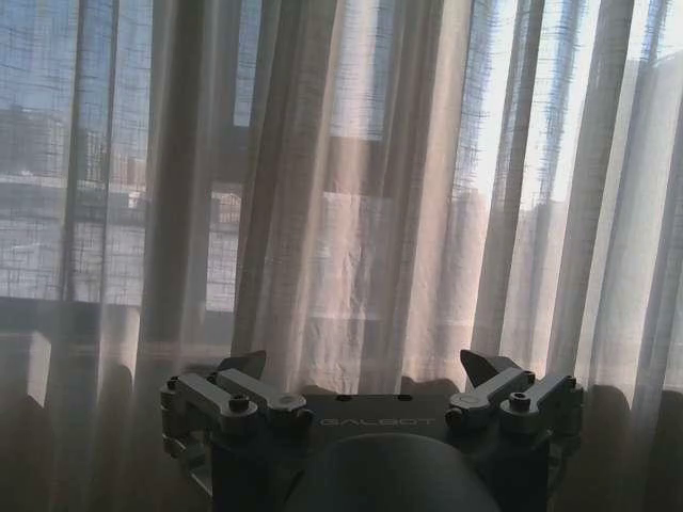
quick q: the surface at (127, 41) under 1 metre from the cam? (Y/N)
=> Y
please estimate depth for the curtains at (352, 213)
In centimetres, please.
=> 83.2 centimetres
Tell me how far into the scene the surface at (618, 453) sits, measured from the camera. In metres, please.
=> 0.966 metres
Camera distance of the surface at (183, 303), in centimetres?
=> 79.7 centimetres
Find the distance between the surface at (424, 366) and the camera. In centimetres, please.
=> 88.9 centimetres
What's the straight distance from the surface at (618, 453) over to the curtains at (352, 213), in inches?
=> 32.6 inches
